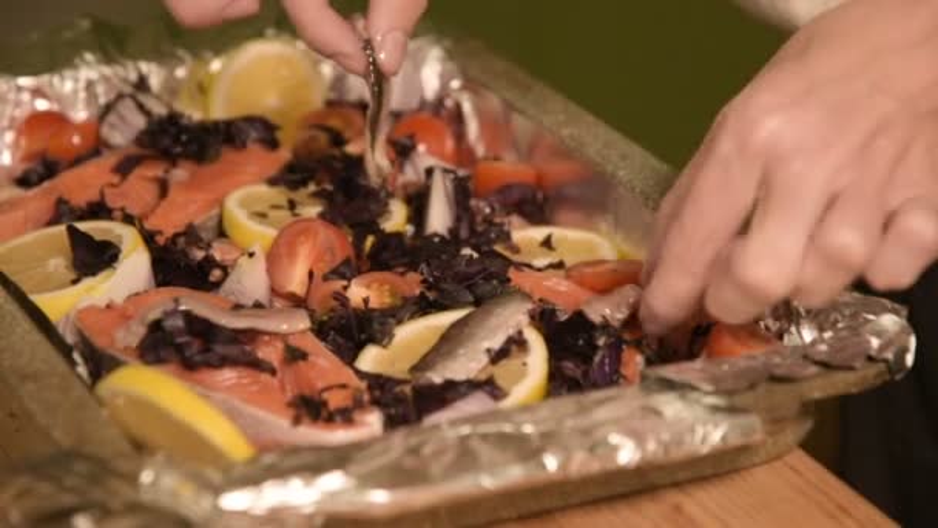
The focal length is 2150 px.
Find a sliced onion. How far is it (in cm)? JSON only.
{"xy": [463, 408], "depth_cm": 70.4}
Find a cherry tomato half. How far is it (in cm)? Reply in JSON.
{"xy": [605, 275], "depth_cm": 81.3}
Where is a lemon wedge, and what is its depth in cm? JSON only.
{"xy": [429, 332], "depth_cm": 76.0}
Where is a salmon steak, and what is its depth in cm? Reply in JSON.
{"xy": [242, 380], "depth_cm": 70.4}
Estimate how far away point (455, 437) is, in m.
0.656
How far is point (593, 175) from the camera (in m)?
0.876
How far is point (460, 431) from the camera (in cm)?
65.8
